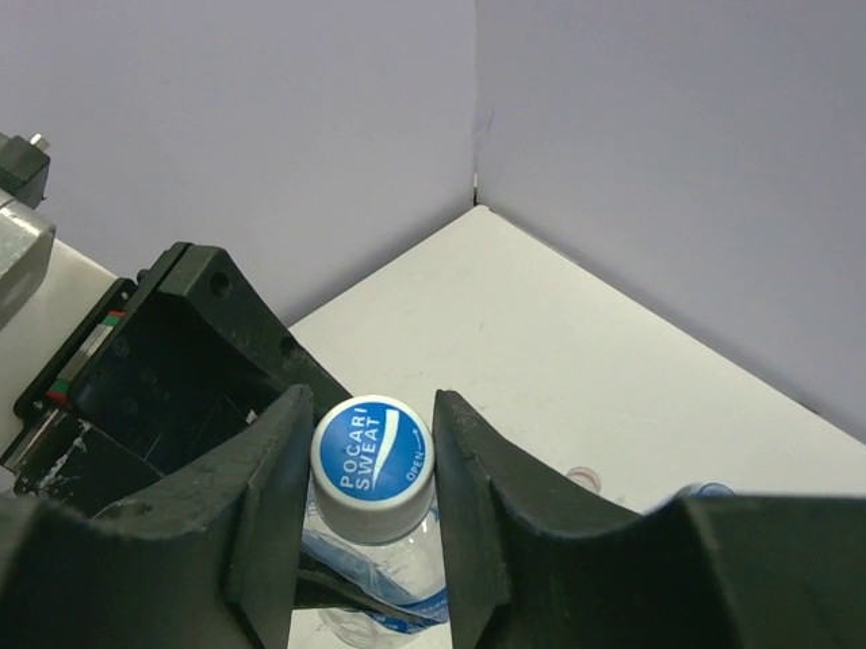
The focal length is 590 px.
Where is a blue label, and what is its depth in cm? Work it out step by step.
Location: (372, 449)
Edges: (325, 428), (418, 475)
Apparent span = √((418 - 325)² + (475 - 428)²) = 104 px
Real span ≈ 2.5 cm
Distance from the camera = focal length · real span / apparent span = 590 · 2.5 / 104 = 14.2 cm
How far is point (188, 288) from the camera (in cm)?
17.1
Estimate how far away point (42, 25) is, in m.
0.483
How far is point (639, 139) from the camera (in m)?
0.688
